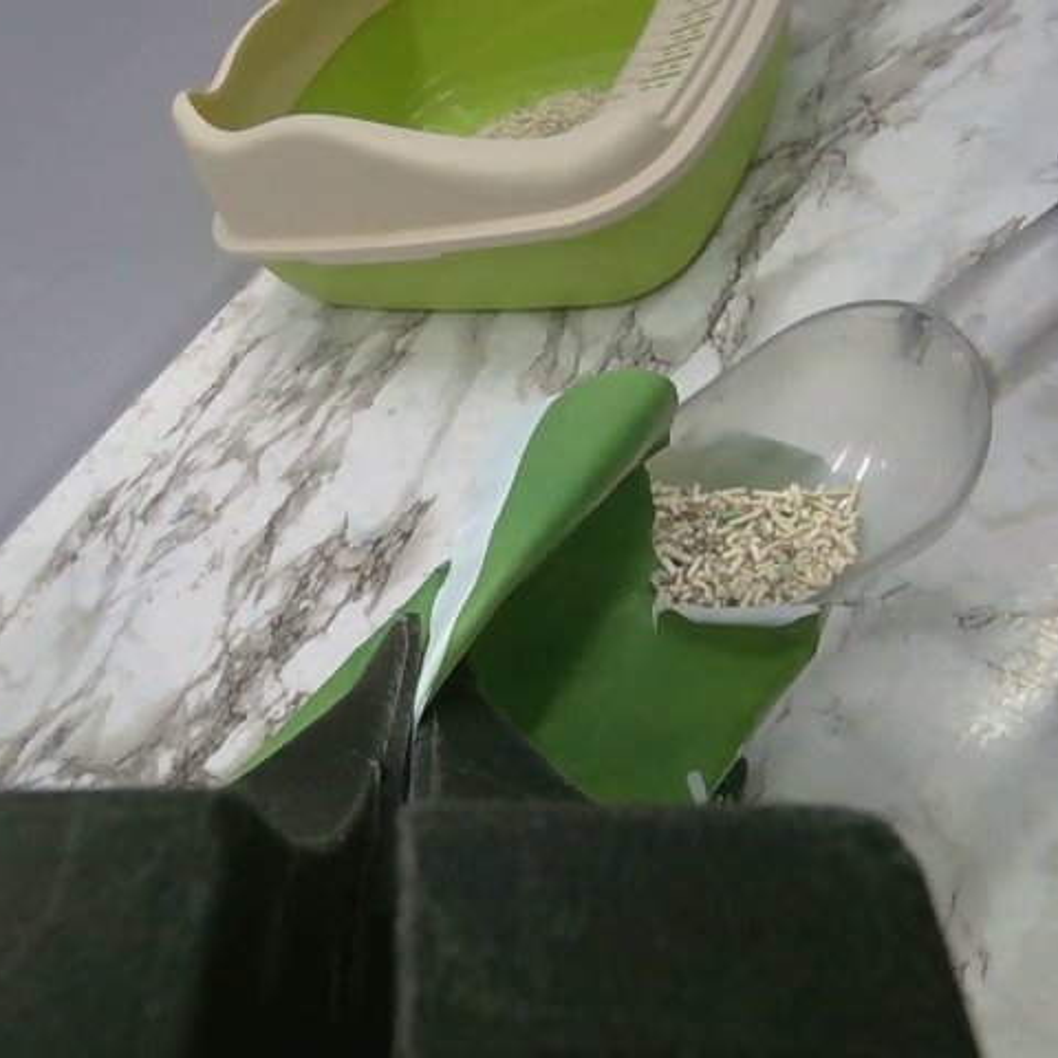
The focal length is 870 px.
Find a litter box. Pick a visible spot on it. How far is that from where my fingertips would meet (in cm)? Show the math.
Where the fingertips would meet: at (427, 648), depth ≈ 14.9 cm
Litter box: at (349, 170), depth ≈ 45.6 cm
Ahead = object depth - fingertip depth = 45.6 - 14.9 = 30.7 cm
Right of the fingertips ≈ -5.5 cm
Down from the fingertips ≈ -21.5 cm
Straight-line distance = √(ahead² + right² + down²) = √(30.7² + (-5.5)² + (-21.5)²) = 37.9 cm
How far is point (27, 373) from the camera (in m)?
0.638
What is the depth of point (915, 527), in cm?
18.6
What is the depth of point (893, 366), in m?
0.189
